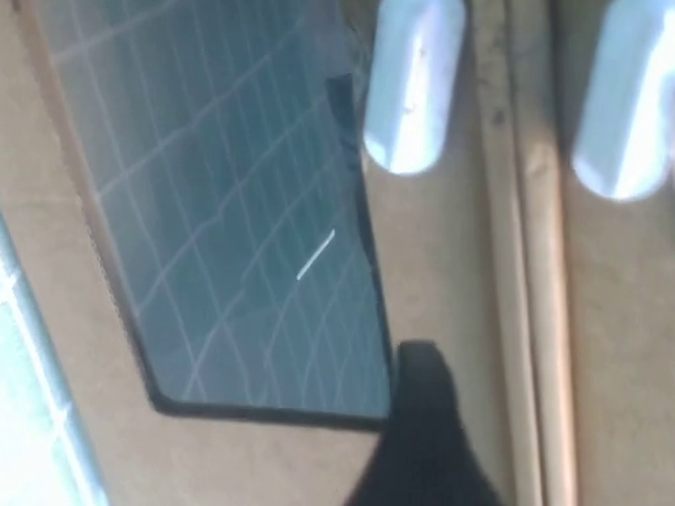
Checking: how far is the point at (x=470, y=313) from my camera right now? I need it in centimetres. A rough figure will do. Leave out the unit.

18

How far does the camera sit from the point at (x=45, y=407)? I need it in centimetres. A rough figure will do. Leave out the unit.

23

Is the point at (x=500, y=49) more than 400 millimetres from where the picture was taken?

No.

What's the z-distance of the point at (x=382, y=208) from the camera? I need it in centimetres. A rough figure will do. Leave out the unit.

17

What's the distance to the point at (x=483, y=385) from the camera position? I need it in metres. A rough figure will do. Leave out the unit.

0.18

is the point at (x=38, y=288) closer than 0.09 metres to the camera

No.

